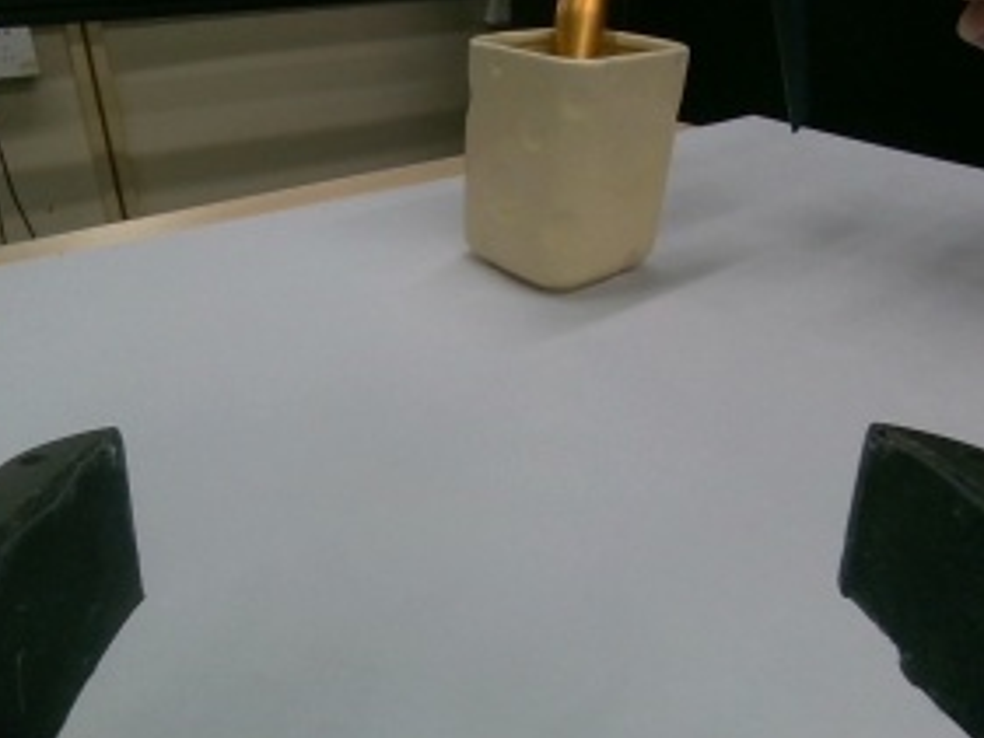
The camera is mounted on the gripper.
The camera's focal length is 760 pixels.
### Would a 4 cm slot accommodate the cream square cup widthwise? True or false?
False.

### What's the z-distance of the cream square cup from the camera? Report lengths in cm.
I'd estimate 33.4 cm.

